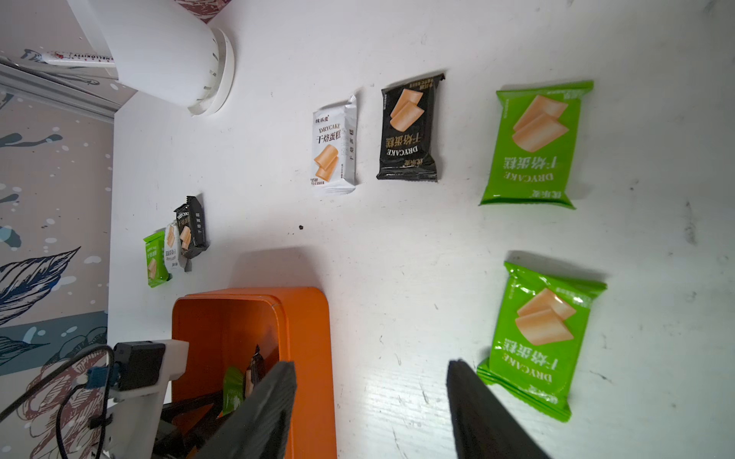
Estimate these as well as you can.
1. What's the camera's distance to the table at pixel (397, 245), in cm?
~22.2 centimetres.
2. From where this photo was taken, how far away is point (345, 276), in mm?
~248 millimetres.
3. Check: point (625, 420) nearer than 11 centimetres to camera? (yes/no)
No.
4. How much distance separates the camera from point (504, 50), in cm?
~18.8 centimetres.
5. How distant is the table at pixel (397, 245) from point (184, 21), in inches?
~14.2 inches.
